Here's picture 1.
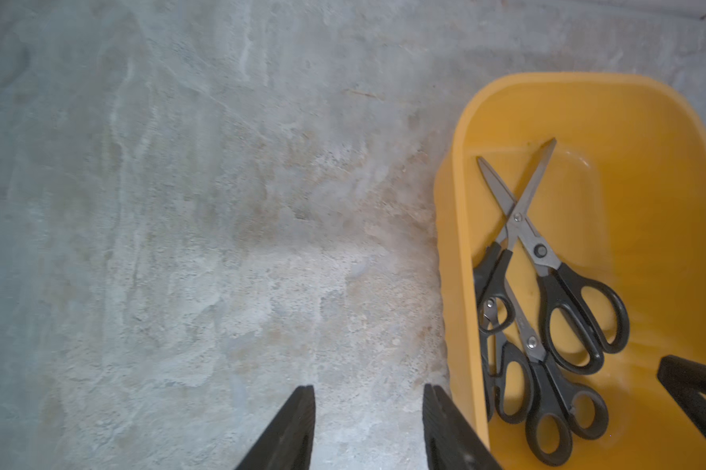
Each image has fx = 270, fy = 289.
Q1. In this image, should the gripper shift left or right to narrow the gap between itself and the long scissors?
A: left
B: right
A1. B

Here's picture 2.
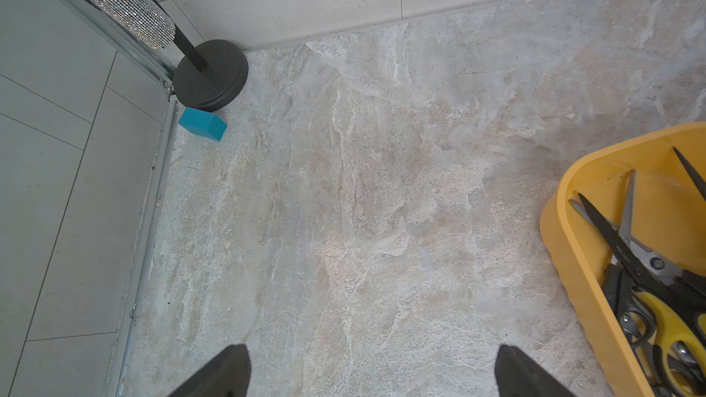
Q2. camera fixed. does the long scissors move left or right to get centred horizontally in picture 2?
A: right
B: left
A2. B

